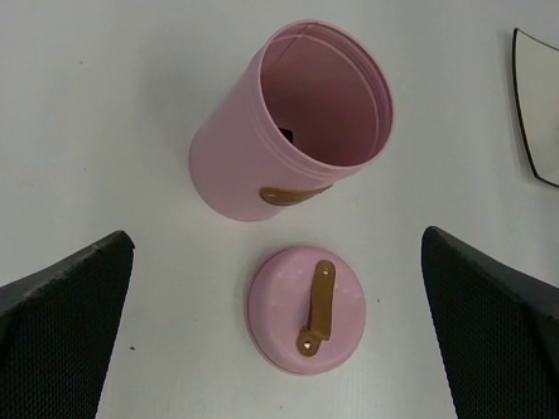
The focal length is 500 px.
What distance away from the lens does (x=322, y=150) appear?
0.415 metres

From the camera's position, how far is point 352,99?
1.215 ft

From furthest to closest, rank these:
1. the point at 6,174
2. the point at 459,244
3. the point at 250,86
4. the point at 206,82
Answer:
the point at 206,82 → the point at 6,174 → the point at 250,86 → the point at 459,244

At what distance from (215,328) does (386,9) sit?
421 millimetres

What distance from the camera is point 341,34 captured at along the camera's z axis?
335 mm

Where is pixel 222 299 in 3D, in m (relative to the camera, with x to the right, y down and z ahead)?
(-0.047, 0.074, 0.414)

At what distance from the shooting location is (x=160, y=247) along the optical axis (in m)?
0.402

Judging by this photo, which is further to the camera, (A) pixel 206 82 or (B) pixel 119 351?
(A) pixel 206 82

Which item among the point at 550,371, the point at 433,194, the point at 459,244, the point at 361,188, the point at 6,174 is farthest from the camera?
the point at 433,194

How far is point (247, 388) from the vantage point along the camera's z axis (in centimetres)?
40.6

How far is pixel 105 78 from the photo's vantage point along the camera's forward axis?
0.415 meters

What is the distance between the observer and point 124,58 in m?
0.426

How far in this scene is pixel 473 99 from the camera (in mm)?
606

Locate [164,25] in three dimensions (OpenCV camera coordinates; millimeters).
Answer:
(-107, -172, 451)

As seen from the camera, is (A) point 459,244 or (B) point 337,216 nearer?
(A) point 459,244

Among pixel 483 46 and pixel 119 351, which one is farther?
pixel 483 46

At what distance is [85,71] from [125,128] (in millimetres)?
59

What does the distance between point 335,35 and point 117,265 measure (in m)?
0.256

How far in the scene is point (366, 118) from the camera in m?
0.361

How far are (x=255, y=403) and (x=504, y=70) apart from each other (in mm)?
524

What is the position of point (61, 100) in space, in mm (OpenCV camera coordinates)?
(-178, -89, 395)

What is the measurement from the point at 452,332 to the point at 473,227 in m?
0.462

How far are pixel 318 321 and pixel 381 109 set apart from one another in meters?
0.178
